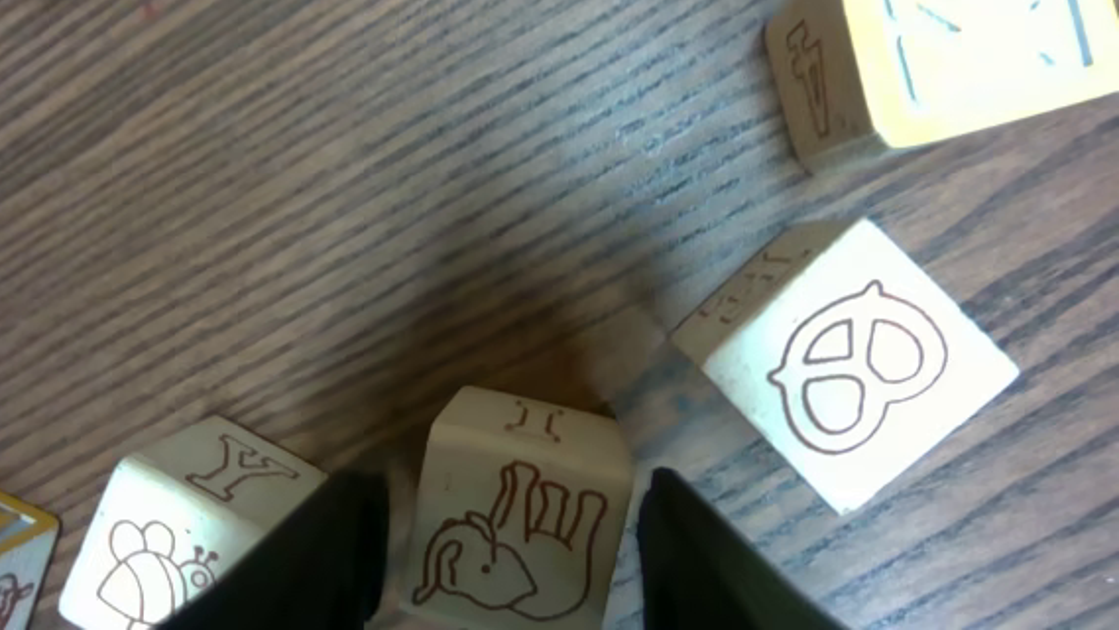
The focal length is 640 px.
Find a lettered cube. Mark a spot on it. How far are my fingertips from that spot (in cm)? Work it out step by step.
Where the fingertips would meet: at (485, 503), depth ≈ 9.5 cm
Lettered cube: at (840, 351), depth ≈ 8.5 cm
Ahead = object depth − fingertip depth = 8.5 − 9.5 = -1.0 cm
Right of the fingertips ≈ 4.8 cm
Down from the fingertips ≈ -2.4 cm
Total distance = √(ahead² + right² + down²) = √((-1.0)² + 4.8² + (-2.4)²) = 5.5 cm
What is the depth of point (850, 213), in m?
0.11
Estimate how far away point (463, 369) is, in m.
0.12
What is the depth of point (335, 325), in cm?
12.6
